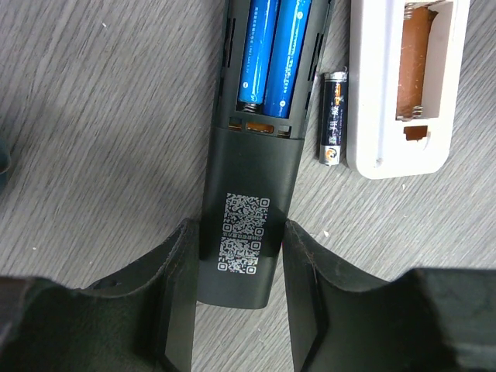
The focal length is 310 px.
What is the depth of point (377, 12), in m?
0.119
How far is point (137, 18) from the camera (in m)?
0.121
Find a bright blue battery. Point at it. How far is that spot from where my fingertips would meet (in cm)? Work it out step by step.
Where the fingertips would meet: at (241, 225), depth ≈ 14.9 cm
Bright blue battery: at (293, 12), depth ≈ 10.9 cm
Ahead = object depth - fingertip depth = 10.9 - 14.9 = -4.0 cm
Right of the fingertips ≈ 2.0 cm
Down from the fingertips ≈ -8.2 cm
Distance = √(ahead² + right² + down²) = √((-4.0)² + 2.0² + (-8.2)²) = 9.3 cm
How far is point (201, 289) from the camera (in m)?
0.145
